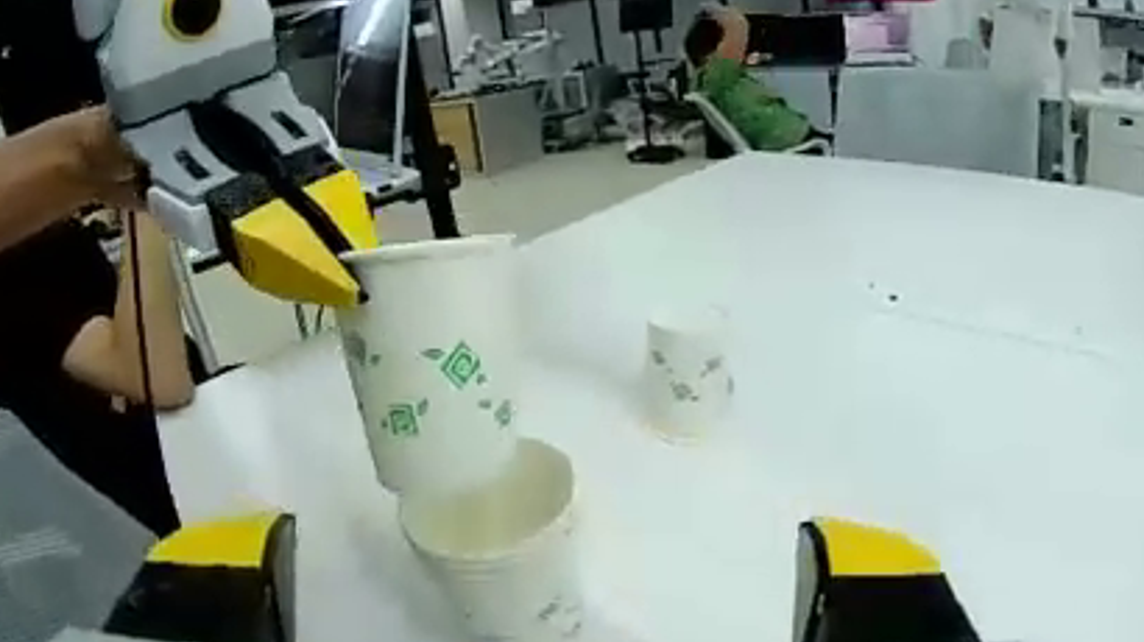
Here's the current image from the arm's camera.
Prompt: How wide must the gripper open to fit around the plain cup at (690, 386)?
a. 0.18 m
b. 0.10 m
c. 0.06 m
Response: c.

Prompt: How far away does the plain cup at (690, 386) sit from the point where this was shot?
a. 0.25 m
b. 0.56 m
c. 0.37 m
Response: c.

